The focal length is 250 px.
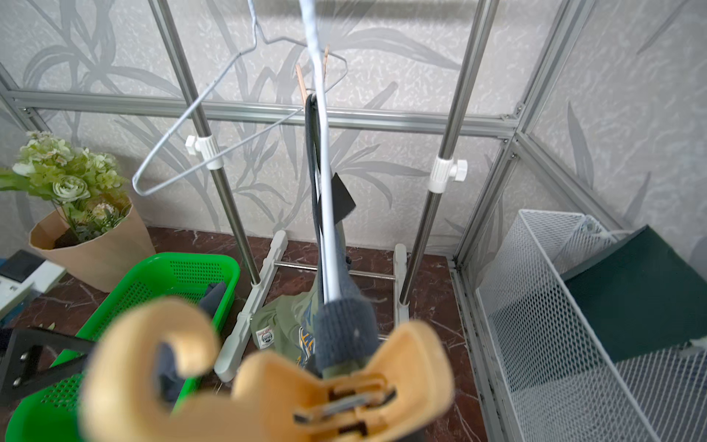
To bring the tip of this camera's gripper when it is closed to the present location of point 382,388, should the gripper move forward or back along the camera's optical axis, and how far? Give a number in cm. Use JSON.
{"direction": "back", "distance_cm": 2.9}

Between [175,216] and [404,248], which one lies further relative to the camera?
[175,216]

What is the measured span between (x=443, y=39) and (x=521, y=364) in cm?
52.1

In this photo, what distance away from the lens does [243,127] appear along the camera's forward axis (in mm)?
627

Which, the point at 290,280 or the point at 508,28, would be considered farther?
the point at 290,280

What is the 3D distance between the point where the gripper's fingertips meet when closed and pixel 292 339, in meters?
0.50

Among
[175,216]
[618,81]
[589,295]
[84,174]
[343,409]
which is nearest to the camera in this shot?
[343,409]

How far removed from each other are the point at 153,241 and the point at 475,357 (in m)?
0.98

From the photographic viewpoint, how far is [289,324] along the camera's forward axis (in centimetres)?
56.1

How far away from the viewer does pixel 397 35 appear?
18.68 inches

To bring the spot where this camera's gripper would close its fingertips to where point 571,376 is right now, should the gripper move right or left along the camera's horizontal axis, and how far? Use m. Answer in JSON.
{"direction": "right", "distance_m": 0.251}

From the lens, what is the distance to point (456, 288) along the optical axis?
70.8cm

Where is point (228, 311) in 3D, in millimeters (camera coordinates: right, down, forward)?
(-286, 202, 606)

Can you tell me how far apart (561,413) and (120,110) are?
3.096 feet

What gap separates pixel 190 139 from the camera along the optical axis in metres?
0.40

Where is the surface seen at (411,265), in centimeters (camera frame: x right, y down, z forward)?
(13.5, 8.2, 50.6)

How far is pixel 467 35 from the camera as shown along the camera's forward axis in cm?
46.2

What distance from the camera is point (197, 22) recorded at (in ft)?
1.63

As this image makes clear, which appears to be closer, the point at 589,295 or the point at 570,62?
the point at 589,295

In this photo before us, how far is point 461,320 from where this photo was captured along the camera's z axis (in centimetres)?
63.2

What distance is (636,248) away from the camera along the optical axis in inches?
10.01

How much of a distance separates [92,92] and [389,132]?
72.8 centimetres

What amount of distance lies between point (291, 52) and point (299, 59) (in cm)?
1.9

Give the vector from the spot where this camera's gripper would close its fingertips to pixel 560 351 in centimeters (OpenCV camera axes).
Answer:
(24.9, 8.8, 19.3)

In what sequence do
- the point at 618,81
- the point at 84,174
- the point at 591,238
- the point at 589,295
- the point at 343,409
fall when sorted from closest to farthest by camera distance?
the point at 343,409, the point at 589,295, the point at 591,238, the point at 618,81, the point at 84,174

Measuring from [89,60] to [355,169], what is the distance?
65.2cm

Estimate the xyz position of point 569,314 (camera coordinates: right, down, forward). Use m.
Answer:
(0.253, 0.097, 0.280)
